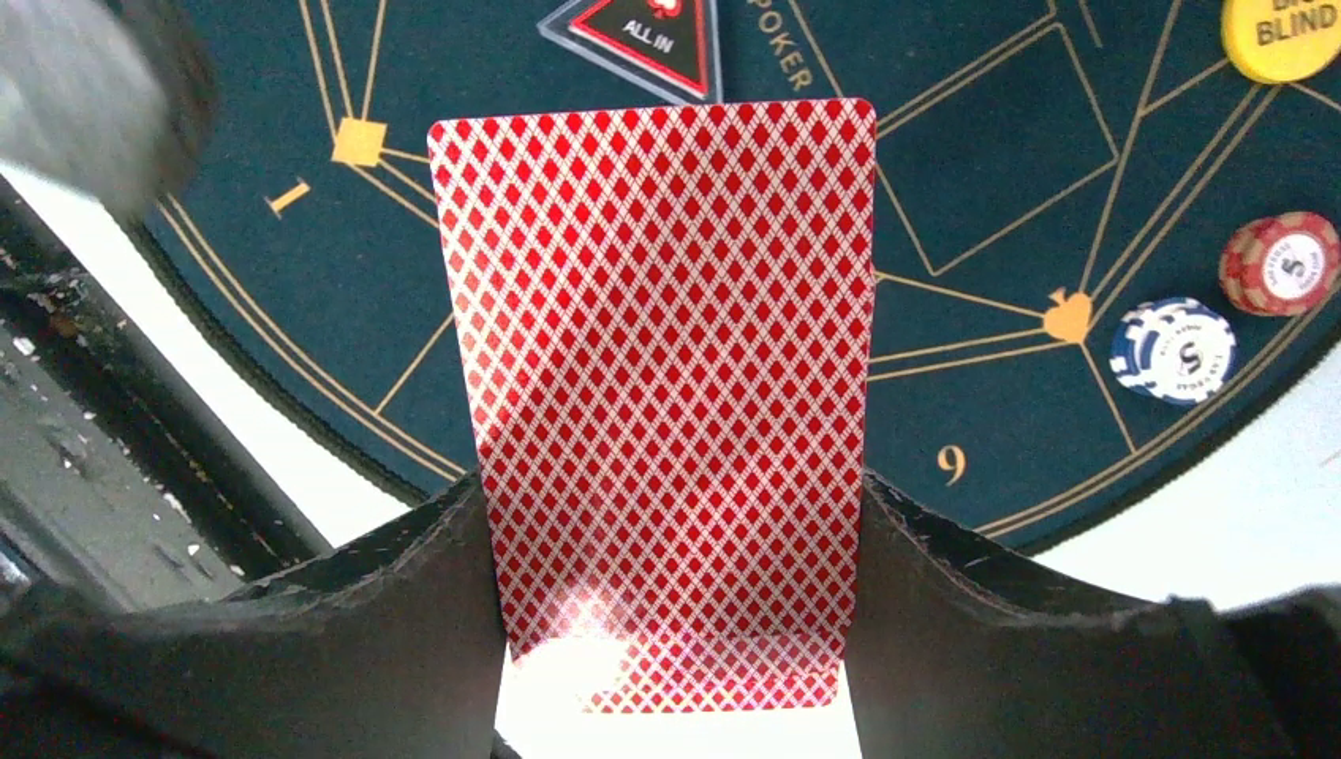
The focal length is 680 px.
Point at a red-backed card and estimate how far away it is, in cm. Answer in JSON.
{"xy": [658, 228], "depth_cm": 9.8}
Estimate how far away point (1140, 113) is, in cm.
27.0
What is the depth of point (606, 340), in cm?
10.3
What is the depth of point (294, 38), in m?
0.237
